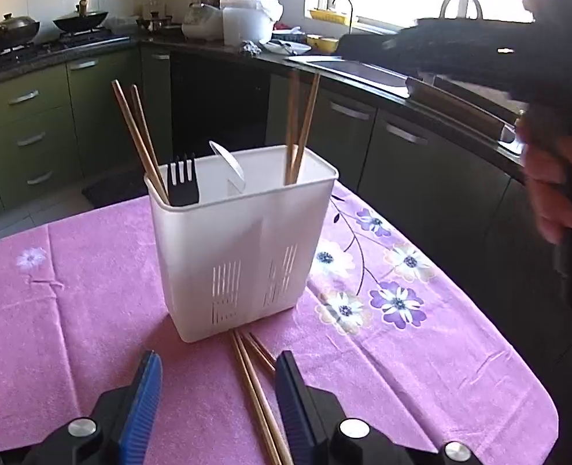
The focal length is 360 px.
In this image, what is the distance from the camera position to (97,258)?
0.386 metres

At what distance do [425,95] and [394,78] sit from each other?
42.2 centimetres

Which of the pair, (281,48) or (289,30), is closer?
(281,48)

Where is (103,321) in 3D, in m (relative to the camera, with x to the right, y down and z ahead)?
(-0.184, 0.088, 0.318)

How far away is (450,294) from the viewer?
1.426ft

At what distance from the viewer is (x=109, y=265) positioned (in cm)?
38.2

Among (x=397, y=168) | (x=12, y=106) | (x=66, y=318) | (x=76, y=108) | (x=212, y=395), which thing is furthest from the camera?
(x=76, y=108)

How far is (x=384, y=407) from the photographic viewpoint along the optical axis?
0.296 meters

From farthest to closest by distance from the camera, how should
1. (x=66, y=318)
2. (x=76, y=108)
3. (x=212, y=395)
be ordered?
1. (x=76, y=108)
2. (x=66, y=318)
3. (x=212, y=395)

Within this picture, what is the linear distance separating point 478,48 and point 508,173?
0.785 metres

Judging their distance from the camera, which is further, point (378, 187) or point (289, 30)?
point (289, 30)

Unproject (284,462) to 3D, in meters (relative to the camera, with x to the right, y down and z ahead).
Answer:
(0.006, 0.180, 0.241)

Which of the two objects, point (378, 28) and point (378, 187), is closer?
point (378, 187)

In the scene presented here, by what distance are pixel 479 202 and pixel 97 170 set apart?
70.73 inches

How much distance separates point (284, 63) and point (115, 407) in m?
1.172

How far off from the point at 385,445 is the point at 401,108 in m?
0.947

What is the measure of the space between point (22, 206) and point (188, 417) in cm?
176.7

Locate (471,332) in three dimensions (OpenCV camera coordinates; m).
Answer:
(0.237, 0.113, 0.388)

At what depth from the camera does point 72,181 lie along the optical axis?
64.62 inches

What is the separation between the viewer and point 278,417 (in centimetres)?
27.4

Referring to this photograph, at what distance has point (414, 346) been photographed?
1.181ft

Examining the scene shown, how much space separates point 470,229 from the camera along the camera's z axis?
0.877 metres

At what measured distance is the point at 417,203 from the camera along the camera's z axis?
3.175ft
